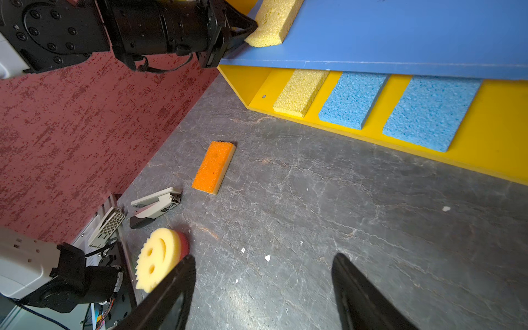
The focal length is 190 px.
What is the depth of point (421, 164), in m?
0.252
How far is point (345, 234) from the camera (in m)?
0.258
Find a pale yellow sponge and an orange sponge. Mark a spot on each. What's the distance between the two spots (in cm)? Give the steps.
Pale yellow sponge: at (165, 248), depth: about 35.0 cm
Orange sponge: at (215, 164), depth: about 41.8 cm
Gap across the image: about 16.6 cm
Depth gap = 41.8 - 35.0 = 6.8 cm
Distance = sqrt(gap across the image^2 + depth gap^2) = sqrt(16.6^2 + 6.8^2) = 17.9 cm
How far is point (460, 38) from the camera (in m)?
0.155
